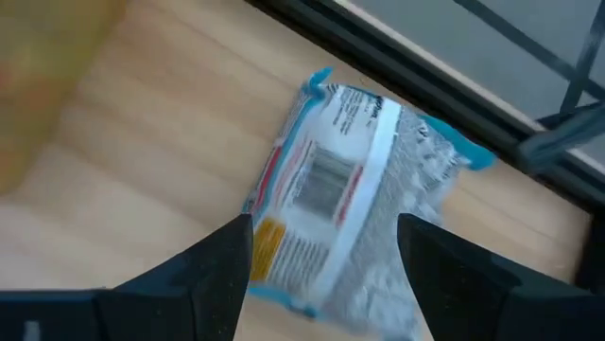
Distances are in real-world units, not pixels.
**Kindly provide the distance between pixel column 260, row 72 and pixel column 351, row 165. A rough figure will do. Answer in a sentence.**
I'd say 4 in.

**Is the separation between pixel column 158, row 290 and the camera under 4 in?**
yes

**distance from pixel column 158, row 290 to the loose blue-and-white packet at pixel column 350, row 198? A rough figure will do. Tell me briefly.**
Somewhere around 4 in.

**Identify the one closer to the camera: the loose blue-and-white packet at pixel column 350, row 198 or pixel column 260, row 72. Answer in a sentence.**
That's the loose blue-and-white packet at pixel column 350, row 198.

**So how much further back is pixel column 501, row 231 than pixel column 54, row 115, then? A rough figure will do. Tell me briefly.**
Approximately 2 in.

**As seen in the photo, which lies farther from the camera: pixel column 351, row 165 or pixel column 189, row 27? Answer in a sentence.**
I think pixel column 189, row 27.

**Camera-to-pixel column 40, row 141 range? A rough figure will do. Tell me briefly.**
Estimated at 6 in.

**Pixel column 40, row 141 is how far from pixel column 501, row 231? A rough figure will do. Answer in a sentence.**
That's roughly 12 in.

